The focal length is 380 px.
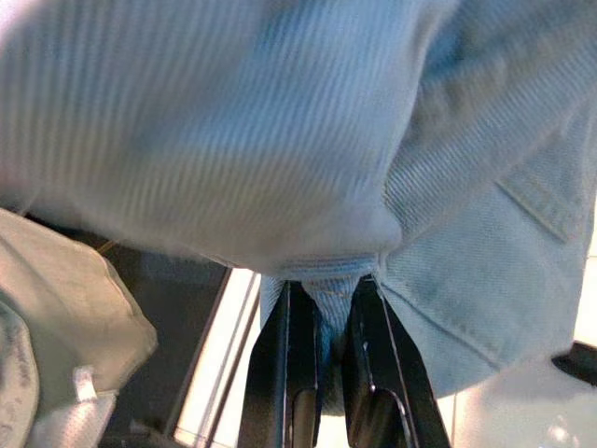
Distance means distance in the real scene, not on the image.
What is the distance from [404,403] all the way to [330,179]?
0.132ft

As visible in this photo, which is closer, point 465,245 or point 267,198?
point 267,198

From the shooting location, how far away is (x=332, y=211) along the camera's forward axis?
66 mm

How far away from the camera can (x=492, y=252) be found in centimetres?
11.8

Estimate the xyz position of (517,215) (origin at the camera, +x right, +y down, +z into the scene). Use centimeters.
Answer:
(6.6, -0.2, 11.5)

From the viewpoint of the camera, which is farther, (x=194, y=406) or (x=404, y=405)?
(x=194, y=406)

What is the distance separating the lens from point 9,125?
6.7 cm

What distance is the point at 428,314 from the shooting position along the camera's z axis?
0.115m

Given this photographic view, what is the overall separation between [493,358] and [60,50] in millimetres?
141

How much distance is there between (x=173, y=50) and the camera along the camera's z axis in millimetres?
60

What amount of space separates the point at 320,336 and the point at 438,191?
0.043m

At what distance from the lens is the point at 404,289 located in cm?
11.0

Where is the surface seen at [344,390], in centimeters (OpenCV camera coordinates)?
(0.9, 3.5, 7.8)

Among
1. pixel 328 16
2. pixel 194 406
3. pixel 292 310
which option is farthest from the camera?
pixel 194 406

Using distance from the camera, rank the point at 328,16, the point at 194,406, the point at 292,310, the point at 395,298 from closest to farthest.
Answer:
1. the point at 328,16
2. the point at 292,310
3. the point at 395,298
4. the point at 194,406

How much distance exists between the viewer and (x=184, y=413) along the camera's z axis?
35.74 inches

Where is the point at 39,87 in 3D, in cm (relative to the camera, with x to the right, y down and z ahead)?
(-4.5, -2.3, 6.5)

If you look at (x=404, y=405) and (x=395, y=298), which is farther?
(x=395, y=298)

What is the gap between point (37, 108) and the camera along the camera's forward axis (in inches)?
2.61

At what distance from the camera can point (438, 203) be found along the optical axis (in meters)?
0.090

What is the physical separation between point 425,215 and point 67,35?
0.259ft
